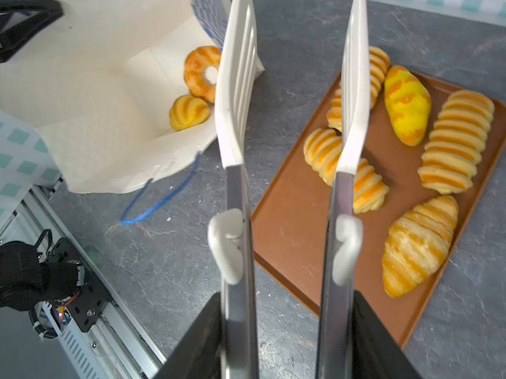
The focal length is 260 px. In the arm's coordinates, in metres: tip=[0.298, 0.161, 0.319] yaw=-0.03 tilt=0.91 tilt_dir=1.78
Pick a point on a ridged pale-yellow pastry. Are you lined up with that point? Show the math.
Ridged pale-yellow pastry: pixel (421, 234)
Going straight down, the gripper lands at: (284, 311)
Offset right in the image ≈ 0.098 m
Offset up in the image ≈ 0.059 m
Image right, in the arm's axes = (cos(yaw), sin(yaw)) = (cos(-0.03), sin(-0.03)) = (1.000, -0.030)
Image up, in the arm's axes = (-sin(yaw), cos(yaw)) = (0.030, 1.000)
Move = offset right · image right + offset up · image up = 0.098 · (1.000, -0.030) + 0.059 · (0.030, 1.000) = (0.100, 0.056) m
Target = tip + move = (0.298, 0.161) + (0.100, 0.056) = (0.398, 0.217) m
Length of the move = √(0.100² + 0.056²) = 0.115 m
Lined up (within 0.02 m)? 0.115 ≥ 0.02, so no
